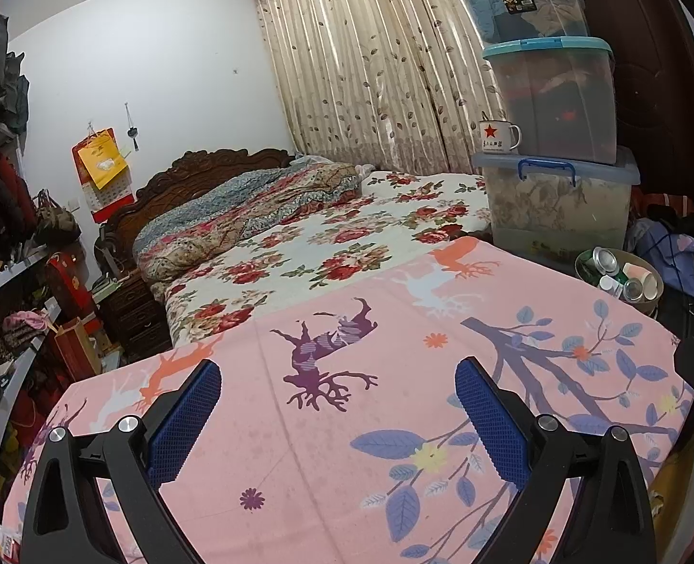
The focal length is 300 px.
Question: Estimate depth: the carved wooden headboard at column 190, row 172.
Answer: Around 194 cm.

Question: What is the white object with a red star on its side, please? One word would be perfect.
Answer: Mug

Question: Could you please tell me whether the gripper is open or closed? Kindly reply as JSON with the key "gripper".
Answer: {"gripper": "open"}

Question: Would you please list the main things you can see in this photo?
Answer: Bed, curtains, storage bins, mug, cans, patterned pink cloth, nightstand, hanging bag

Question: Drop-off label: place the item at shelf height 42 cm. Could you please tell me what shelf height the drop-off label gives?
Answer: 42 cm

